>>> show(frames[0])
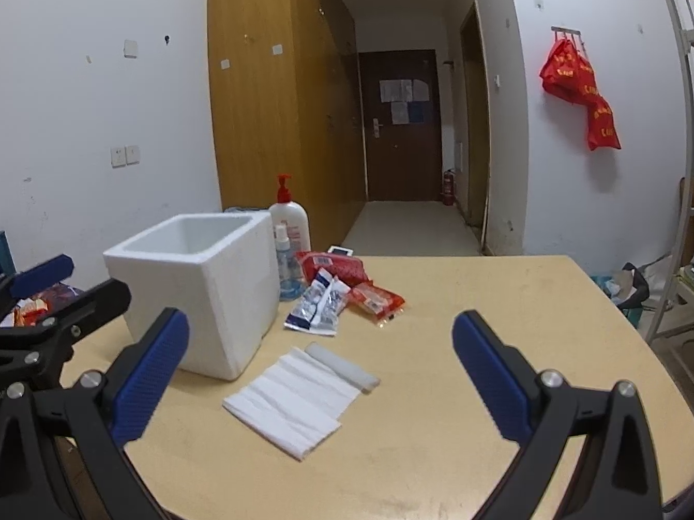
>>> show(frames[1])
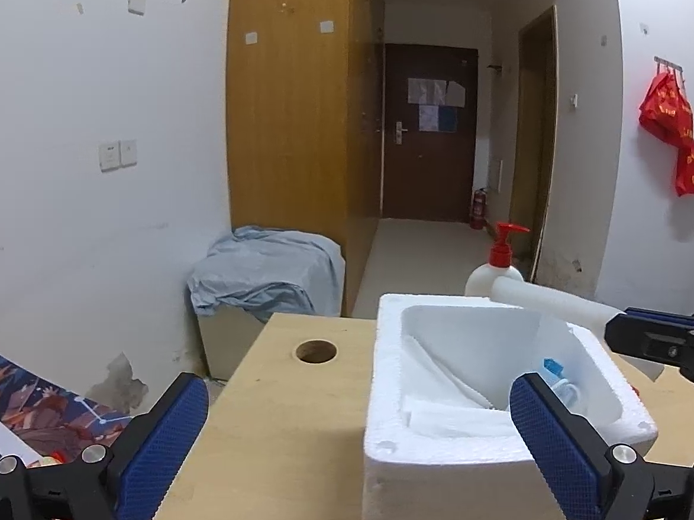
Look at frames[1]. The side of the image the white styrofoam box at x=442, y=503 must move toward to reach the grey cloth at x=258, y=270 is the left.
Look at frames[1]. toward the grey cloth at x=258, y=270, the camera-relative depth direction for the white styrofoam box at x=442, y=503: farther
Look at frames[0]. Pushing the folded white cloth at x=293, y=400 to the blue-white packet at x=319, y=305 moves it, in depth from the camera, farther
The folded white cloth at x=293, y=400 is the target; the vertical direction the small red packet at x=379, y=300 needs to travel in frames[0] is down.
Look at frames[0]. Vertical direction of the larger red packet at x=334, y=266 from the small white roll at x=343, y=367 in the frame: up
